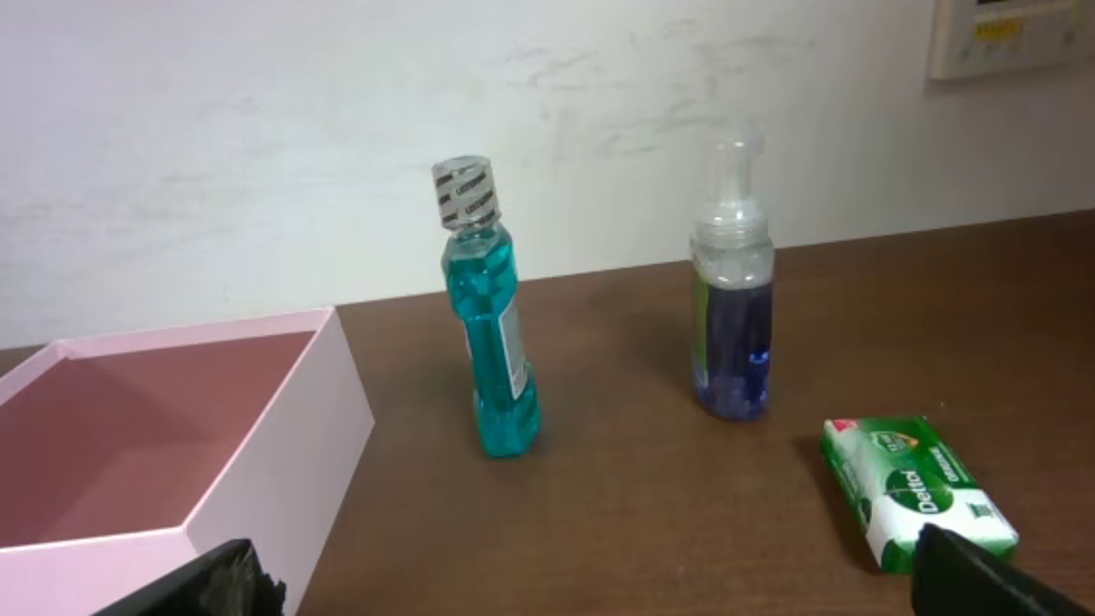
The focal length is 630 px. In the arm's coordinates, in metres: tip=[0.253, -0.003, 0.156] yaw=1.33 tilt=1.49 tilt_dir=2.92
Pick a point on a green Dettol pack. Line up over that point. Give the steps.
Green Dettol pack: at (907, 482)
Where the gripper would land: below the picture
Gap right in the picture: about 0.142 m
Gap up in the picture: about 0.156 m
Picture right, in the arm's axes = (cos(yaw), sin(yaw)) = (cos(1.33), sin(1.33)) = (0.238, 0.971)
Picture up, in the arm's axes = (-sin(yaw), cos(yaw)) = (-0.971, 0.238)
Move = gap right * picture right + gap up * picture up = 0.142 * (0.238, 0.971) + 0.156 * (-0.971, 0.238) = (-0.118, 0.175) m
Target = tip + move = (0.253, -0.003) + (-0.118, 0.175) = (0.135, 0.172) m
Length of the move = sqrt((-0.118)^2 + 0.175^2) = 0.211 m
Lined up already (within 0.02 m)? 0.211 >= 0.02, so no
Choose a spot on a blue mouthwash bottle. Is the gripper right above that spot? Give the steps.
Blue mouthwash bottle: at (480, 262)
Where the gripper would land: below the picture
Gap right in the picture: about -0.051 m
Gap up in the picture: about 0.240 m
Picture right, in the arm's axes = (cos(yaw), sin(yaw)) = (cos(1.33), sin(1.33)) = (0.238, 0.971)
Picture up, in the arm's axes = (-sin(yaw), cos(yaw)) = (-0.971, 0.238)
Move = gap right * picture right + gap up * picture up = -0.051 * (0.238, 0.971) + 0.240 * (-0.971, 0.238) = (-0.245, 0.008) m
Target = tip + move = (0.253, -0.003) + (-0.245, 0.008) = (0.008, 0.005) m
Length of the move = sqrt((-0.245)^2 + 0.008^2) = 0.245 m
Lined up (within 0.02 m)? 0.245 >= 0.02, so no
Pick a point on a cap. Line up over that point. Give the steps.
Cap: at (462, 174)
Where the gripper would land: below the picture
Gap right in the picture: about -0.054 m
Gap up in the picture: about 0.257 m
Picture right, in the arm's axes = (cos(yaw), sin(yaw)) = (cos(1.33), sin(1.33)) = (0.238, 0.971)
Picture up, in the arm's axes = (-sin(yaw), cos(yaw)) = (-0.971, 0.238)
Move = gap right * picture right + gap up * picture up = -0.054 * (0.238, 0.971) + 0.257 * (-0.971, 0.238) = (-0.262, 0.009) m
Target = tip + move = (0.253, -0.003) + (-0.262, 0.009) = (-0.009, 0.006) m
Length of the move = sqrt((-0.262)^2 + 0.009^2) = 0.262 m
Lined up already (within 0.02 m)? 0.262 >= 0.02, so no
